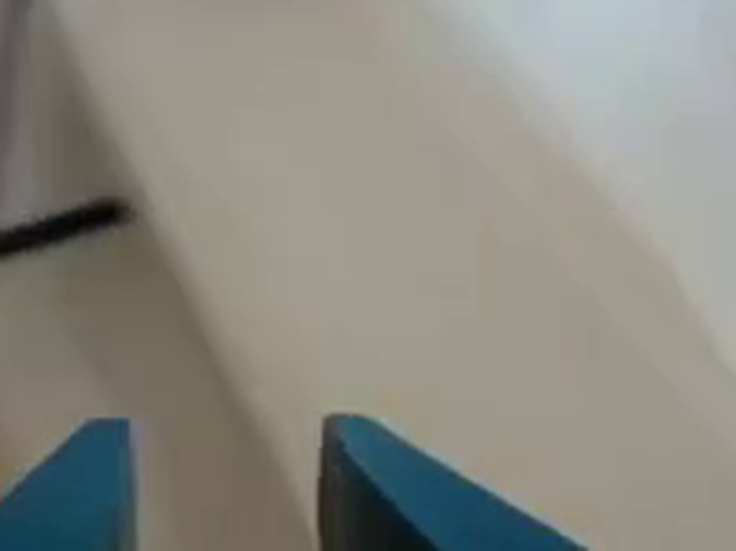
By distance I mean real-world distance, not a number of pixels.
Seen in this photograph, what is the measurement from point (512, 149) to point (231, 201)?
71 millimetres

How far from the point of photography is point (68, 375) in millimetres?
389

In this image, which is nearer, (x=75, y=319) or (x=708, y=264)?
(x=708, y=264)

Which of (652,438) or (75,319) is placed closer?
(652,438)

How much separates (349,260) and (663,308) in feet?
0.235

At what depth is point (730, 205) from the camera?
30.5 centimetres

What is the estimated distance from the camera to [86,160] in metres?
0.434

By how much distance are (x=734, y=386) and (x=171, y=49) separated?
146 mm

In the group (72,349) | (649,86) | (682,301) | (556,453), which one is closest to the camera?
(556,453)

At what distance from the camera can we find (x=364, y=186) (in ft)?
0.910

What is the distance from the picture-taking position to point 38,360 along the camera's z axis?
0.389m

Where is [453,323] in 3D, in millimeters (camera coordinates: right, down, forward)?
(17, 10, 266)

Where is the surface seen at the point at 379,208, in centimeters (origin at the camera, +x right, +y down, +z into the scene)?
(0.1, -1.5, 27.5)

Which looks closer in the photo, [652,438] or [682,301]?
[652,438]

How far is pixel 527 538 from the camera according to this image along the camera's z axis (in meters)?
0.082

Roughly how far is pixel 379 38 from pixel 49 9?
0.081m

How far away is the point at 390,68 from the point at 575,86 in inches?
1.85

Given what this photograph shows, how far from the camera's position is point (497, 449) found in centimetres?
25.4

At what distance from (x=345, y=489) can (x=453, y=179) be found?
0.196 metres

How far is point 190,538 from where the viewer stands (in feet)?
1.233

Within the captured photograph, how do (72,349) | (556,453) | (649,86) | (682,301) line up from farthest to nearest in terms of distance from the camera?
1. (72,349)
2. (649,86)
3. (682,301)
4. (556,453)

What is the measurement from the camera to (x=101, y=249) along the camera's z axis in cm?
41.7

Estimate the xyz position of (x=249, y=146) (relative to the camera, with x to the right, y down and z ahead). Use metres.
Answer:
(-0.028, -0.029, 0.274)
